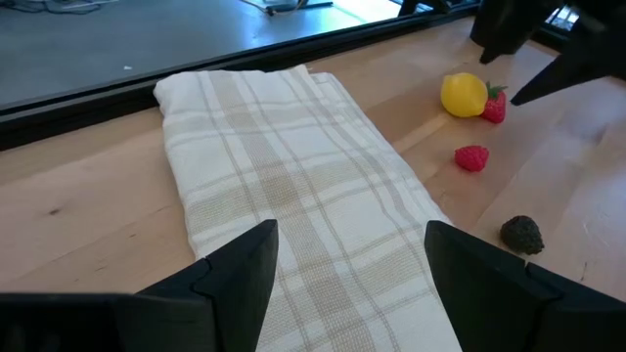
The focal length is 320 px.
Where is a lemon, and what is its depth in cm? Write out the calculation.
Location: (464, 88)
Opposite edges: (441, 94), (487, 94)
Size in pixels = 487 - 441 = 46 px
Actual size ~ 4.6 cm
Distance = focal length * actual size / size in pixels = 320 * 4.6 / 46 = 32.0 cm
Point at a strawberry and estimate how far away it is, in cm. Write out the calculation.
Location: (472, 154)
Opposite edges: (471, 146), (471, 171)
Size in pixels = 171 - 146 = 25 px
Actual size ~ 2.3 cm
Distance = focal length * actual size / size in pixels = 320 * 2.3 / 25 = 29.4 cm
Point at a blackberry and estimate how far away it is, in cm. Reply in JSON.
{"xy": [520, 234], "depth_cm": 22.8}
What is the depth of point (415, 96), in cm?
36.5
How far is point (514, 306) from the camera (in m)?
0.060
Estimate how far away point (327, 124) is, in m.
0.265
